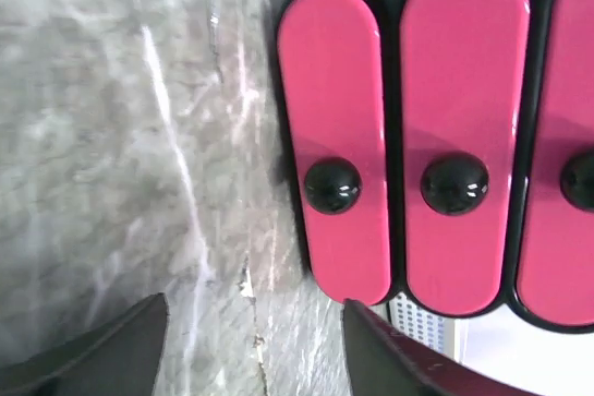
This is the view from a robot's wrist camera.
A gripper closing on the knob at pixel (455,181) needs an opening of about 2.9 centimeters.
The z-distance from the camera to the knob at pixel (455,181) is 19.4 centimeters.
